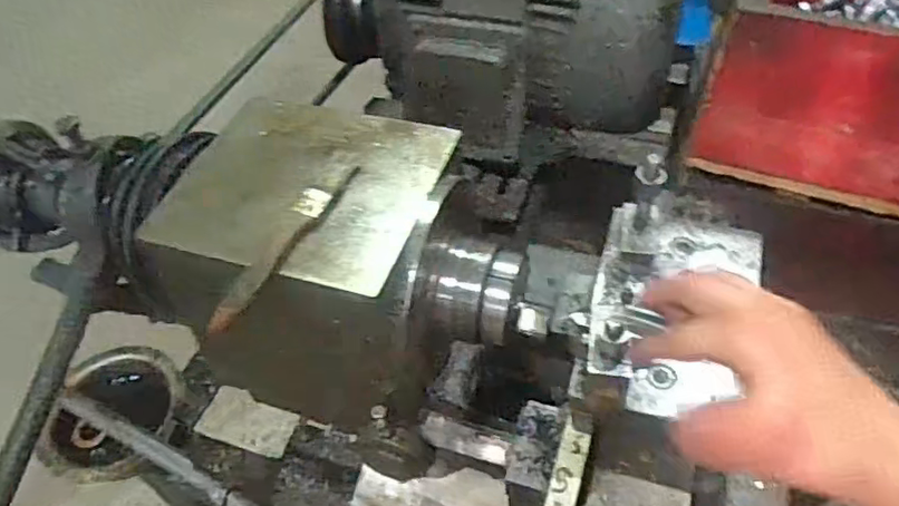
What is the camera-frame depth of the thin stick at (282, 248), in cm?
42.1
